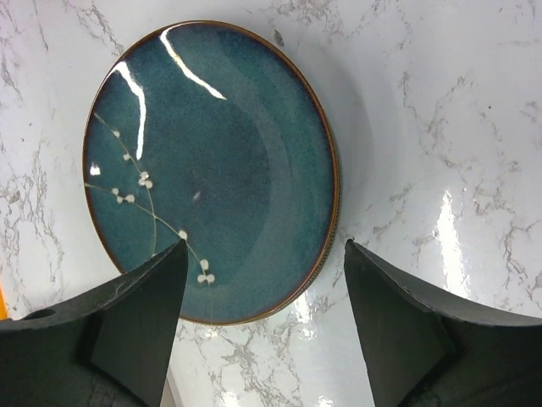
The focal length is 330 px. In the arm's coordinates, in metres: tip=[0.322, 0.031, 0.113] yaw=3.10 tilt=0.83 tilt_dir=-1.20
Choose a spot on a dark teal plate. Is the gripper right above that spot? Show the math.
Dark teal plate: pixel (209, 150)
Where the gripper would land: (310, 223)
Offset right in the picture: about -0.081 m
Offset up in the picture: about 0.049 m
Picture right, in the arm's axes = (cos(yaw), sin(yaw)) = (cos(3.10), sin(3.10)) = (-0.999, 0.042)
Picture up, in the arm's axes = (-sin(yaw), cos(yaw)) = (-0.042, -0.999)
Move = offset right * picture right + offset up * picture up = -0.081 * (-0.999, 0.042) + 0.049 * (-0.042, -0.999) = (0.079, -0.052) m
New position = tip + move = (0.322, 0.031) + (0.079, -0.052) = (0.401, -0.021) m
Length of the move = sqrt(0.079^2 + (-0.052)^2) = 0.095 m
Lined up (within 0.02 m)? 0.095 >= 0.02, so no
